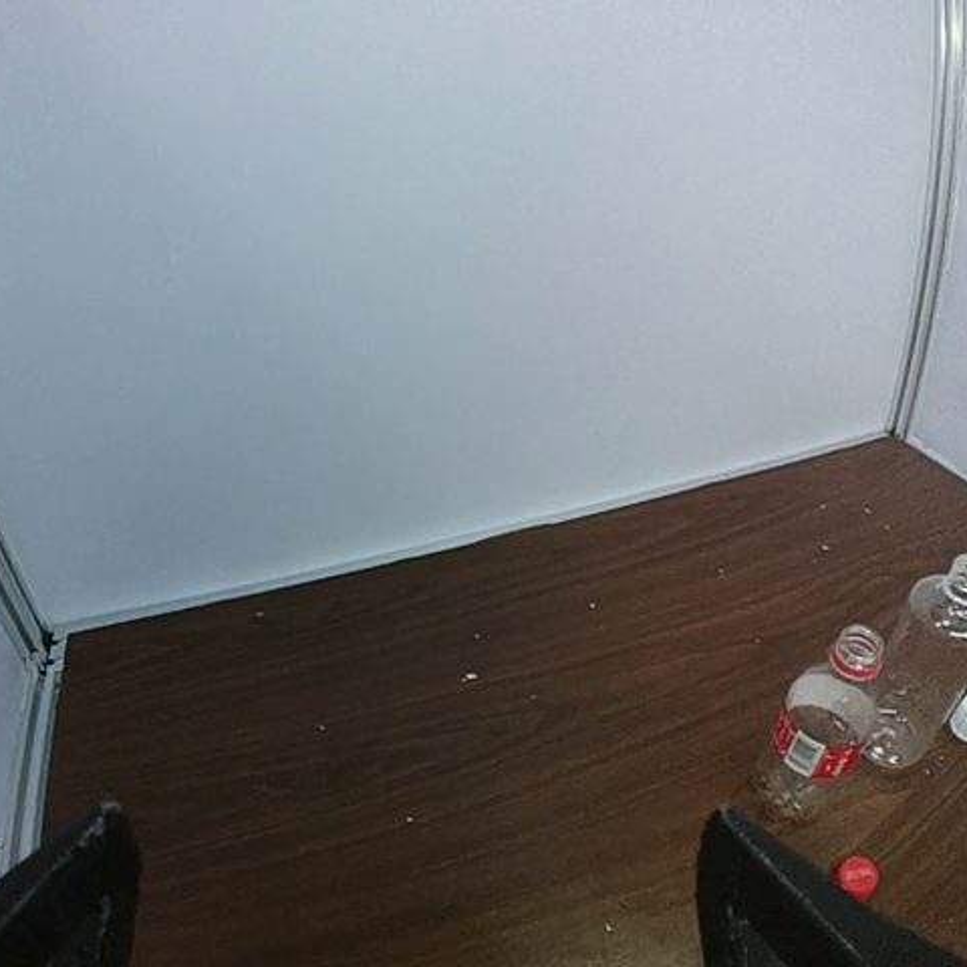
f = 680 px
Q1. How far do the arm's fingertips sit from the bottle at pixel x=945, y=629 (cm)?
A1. Around 41.7 cm.

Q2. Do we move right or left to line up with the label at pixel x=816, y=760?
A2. Right.

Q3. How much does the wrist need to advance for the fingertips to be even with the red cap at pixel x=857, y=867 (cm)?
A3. Around 14.4 cm.

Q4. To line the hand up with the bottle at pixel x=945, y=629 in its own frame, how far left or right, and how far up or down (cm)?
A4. Right 33.7 cm, down 12.4 cm.

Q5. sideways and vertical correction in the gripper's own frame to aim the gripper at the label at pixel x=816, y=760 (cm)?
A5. Right 23.9 cm, down 19.1 cm.

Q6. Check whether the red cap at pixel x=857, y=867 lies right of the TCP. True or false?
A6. True.

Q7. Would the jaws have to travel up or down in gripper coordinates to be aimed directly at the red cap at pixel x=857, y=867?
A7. Down.

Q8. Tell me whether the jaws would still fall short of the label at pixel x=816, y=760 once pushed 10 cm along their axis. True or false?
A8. True.

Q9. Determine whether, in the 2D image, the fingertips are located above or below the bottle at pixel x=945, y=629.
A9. Below.

